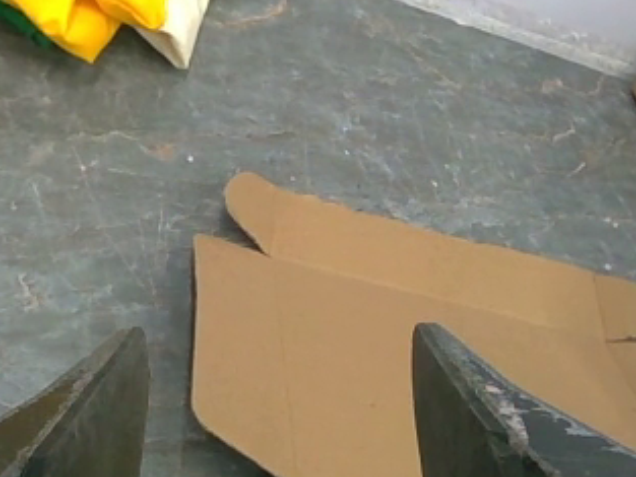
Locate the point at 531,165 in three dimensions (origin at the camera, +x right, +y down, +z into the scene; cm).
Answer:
(17.6, -6.0, 66.5)

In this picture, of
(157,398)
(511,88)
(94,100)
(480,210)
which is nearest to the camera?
(157,398)

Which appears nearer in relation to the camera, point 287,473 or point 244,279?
point 287,473

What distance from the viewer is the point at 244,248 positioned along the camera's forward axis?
0.492 m

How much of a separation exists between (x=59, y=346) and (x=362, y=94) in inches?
12.95

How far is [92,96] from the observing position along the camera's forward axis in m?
0.526

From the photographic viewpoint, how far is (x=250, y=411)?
403 millimetres

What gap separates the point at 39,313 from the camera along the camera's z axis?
42.1 cm

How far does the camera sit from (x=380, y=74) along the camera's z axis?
66.1 centimetres

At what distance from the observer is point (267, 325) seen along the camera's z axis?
17.98 inches

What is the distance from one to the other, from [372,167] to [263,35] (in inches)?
5.69

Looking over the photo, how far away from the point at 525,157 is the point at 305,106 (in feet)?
0.644

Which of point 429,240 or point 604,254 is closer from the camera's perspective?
point 429,240

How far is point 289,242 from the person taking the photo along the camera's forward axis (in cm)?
51.6

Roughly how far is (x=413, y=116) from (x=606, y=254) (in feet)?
0.613

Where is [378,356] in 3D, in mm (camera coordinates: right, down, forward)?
(37, 72, 485)

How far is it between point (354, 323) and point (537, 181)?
0.801ft

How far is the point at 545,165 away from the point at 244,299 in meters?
0.330

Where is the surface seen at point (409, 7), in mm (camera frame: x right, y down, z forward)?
(84, -214, 737)

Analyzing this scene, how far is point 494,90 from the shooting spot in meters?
0.710

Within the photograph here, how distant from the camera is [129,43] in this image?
0.569 m

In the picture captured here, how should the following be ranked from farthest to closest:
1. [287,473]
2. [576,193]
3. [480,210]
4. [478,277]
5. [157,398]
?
[576,193] → [480,210] → [478,277] → [157,398] → [287,473]
